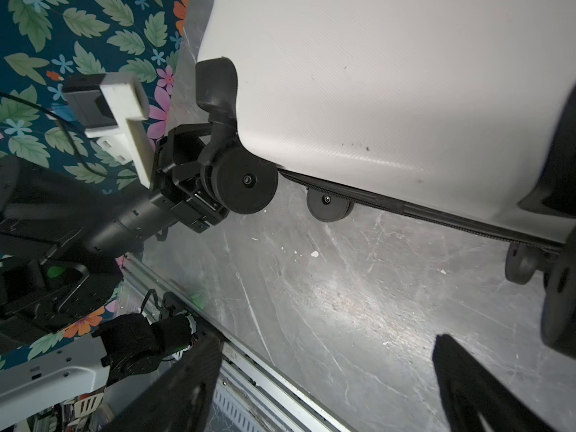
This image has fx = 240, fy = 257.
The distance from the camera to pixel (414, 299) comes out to 282 millimetres.
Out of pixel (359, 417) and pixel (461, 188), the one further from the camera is pixel (359, 417).
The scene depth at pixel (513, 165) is 80 millimetres.
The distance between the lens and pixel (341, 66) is 111 millimetres.
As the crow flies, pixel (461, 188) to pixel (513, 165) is 19 millimetres.
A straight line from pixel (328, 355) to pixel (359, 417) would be 80 millimetres long.
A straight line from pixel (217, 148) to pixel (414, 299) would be 270 millimetres long.
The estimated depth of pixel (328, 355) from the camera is 353 millimetres.
